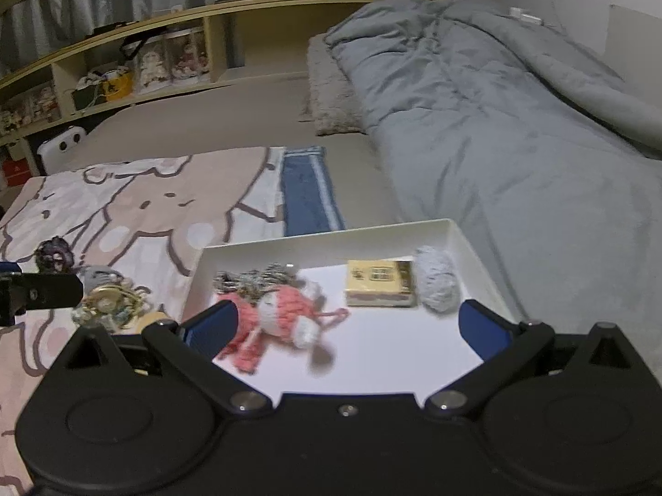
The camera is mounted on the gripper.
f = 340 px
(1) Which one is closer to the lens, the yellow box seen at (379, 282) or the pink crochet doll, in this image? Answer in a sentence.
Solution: Measured from the camera, the closer of the yellow box seen at (379, 282) and the pink crochet doll is the pink crochet doll.
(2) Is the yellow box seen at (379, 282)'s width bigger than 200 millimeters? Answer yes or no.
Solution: no
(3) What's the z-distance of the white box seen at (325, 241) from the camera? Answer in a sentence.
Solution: The range from the camera to the white box seen at (325, 241) is 409 millimeters.
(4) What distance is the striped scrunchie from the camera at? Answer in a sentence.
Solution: From the viewpoint of this photo, the striped scrunchie is 363 millimeters away.
